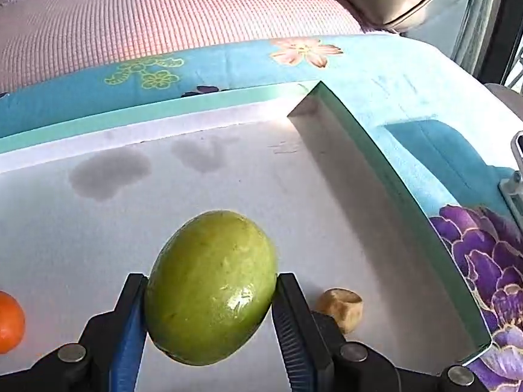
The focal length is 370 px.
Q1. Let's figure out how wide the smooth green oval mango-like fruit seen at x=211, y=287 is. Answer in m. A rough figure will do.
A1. Approx. 0.04 metres.

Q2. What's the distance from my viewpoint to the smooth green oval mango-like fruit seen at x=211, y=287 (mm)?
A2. Approx. 99 millimetres.

